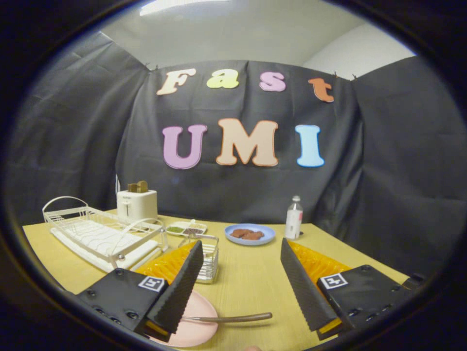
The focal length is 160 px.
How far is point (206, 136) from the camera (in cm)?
93.7
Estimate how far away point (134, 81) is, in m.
0.88
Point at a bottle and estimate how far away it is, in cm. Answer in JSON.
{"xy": [296, 211], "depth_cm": 56.7}
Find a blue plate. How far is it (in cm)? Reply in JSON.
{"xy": [259, 228], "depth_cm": 64.4}
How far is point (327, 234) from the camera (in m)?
0.61
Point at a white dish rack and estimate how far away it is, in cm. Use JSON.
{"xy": [116, 239], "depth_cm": 34.3}
